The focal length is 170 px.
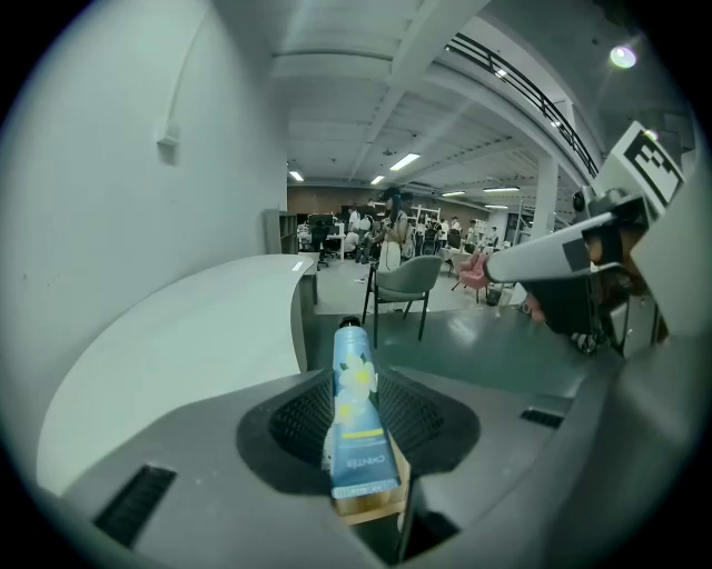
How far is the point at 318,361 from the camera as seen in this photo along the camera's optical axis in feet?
3.804

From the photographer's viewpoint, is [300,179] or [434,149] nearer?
[434,149]

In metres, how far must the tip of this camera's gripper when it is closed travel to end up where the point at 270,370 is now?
0.200

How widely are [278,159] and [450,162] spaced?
147.46 inches

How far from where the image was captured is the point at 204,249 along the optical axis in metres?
0.662

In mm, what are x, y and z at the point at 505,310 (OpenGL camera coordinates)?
(2306, -369, -2036)

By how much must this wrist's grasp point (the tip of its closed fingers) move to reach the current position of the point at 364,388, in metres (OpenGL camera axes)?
(-0.001, -0.016, 0.006)

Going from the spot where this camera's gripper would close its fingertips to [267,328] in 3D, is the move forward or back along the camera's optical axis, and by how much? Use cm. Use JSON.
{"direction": "forward", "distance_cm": 21.4}

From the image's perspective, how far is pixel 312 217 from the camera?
12.390ft

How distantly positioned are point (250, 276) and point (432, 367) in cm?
132.1

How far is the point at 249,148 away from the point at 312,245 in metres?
2.882

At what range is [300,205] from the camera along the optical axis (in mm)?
4886

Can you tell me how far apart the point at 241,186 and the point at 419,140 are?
10.647ft

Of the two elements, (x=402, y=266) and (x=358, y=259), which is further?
(x=358, y=259)

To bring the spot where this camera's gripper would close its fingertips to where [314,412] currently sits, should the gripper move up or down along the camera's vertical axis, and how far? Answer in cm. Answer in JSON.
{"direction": "down", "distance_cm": 2.2}

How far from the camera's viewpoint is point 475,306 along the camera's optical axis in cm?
257.2

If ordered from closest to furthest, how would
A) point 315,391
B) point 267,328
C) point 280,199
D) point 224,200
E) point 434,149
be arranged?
1. point 315,391
2. point 267,328
3. point 224,200
4. point 280,199
5. point 434,149

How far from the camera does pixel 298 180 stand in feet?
15.282

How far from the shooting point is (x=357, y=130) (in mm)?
2308

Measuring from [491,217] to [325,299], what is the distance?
575.0cm

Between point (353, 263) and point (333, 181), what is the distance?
9.041 ft

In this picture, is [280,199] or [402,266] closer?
[402,266]

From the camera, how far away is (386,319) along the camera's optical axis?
174.3 cm

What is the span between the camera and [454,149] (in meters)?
2.565

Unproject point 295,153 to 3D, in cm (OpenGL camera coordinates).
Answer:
(-139.6, 315.1, -324.4)

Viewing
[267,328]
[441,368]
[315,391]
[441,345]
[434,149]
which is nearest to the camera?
[315,391]

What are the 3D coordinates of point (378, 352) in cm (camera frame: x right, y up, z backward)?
(19.6, -53.4, -128.7)
